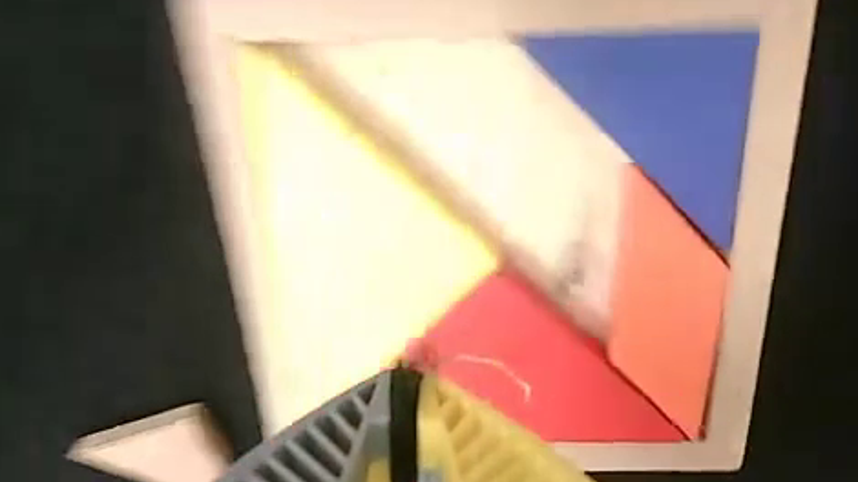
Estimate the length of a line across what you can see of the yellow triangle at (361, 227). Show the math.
Physical size ≈ 4.5 cm
Edges: (263, 237), (454, 218)
Size in pixels = √((454 - 263)² + (237 - 218)²) = 192 px
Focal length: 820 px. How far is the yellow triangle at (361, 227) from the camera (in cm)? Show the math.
Distance = focal length × physical size / size in pixels = 820 × 4.5 / 192 = 19.2 cm
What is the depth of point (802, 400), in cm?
21.2
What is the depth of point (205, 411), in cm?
21.6
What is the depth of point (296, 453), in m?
0.108
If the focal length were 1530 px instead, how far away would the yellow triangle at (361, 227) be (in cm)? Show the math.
Distance = focal length × physical size / size in pixels = 1530 × 4.5 / 192 = 35.9 cm
